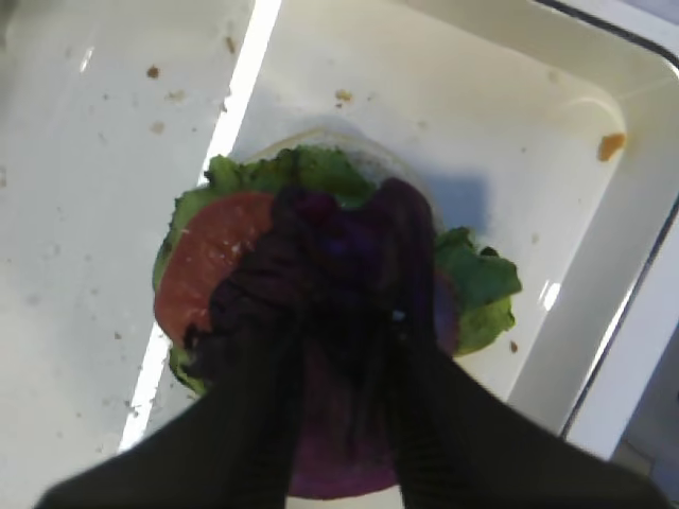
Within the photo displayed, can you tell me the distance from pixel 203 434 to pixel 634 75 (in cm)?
15.9

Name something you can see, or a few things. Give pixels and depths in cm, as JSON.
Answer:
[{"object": "stacked lettuce", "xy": [476, 282], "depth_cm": 14.7}]

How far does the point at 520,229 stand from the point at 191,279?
11.2 cm

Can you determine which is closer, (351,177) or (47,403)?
(351,177)

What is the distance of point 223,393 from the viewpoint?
82 mm

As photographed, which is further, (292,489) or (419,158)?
(419,158)

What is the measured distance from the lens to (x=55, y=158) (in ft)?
0.57

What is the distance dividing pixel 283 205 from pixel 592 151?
0.11 meters

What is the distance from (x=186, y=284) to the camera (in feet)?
0.51

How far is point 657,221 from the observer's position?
16.1 cm

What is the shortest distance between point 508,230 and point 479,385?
0.348 feet

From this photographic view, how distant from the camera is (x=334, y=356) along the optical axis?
0.378 ft

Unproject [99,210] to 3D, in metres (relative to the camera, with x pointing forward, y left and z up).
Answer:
(0.176, 0.081, 0.007)

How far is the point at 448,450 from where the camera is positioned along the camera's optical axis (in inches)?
2.55

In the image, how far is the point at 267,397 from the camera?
0.08 metres

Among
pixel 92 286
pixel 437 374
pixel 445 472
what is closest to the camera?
pixel 445 472

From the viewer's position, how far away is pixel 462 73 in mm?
171

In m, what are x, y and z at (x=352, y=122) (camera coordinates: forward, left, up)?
(0.173, -0.004, 0.036)
